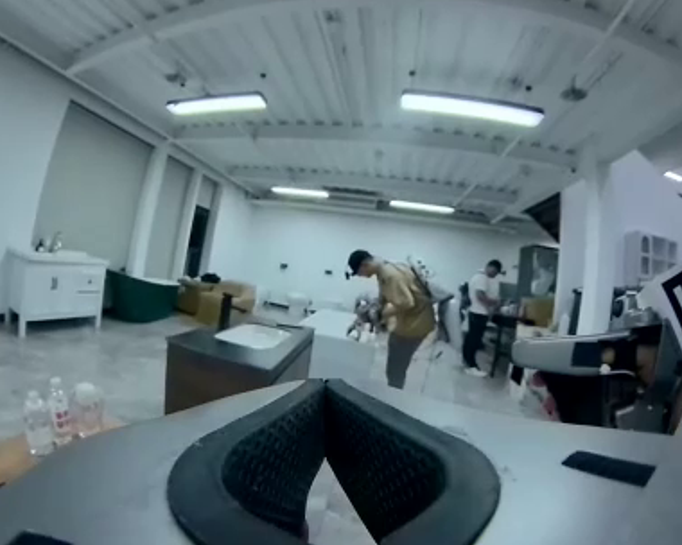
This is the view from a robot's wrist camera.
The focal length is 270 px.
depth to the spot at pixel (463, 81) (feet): 7
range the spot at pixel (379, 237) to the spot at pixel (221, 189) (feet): 11
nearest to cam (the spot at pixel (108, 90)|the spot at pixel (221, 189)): spot at pixel (108, 90)
